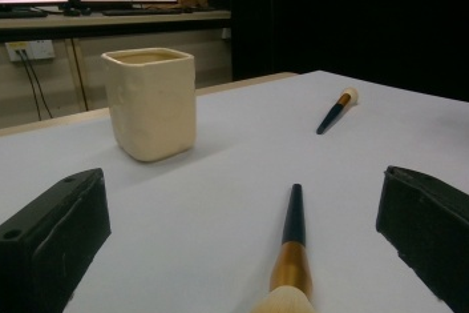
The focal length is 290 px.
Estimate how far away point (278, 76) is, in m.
0.757
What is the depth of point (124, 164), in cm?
32.1
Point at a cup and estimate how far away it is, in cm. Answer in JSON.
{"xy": [152, 101], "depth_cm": 28.7}
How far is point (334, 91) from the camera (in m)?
0.578
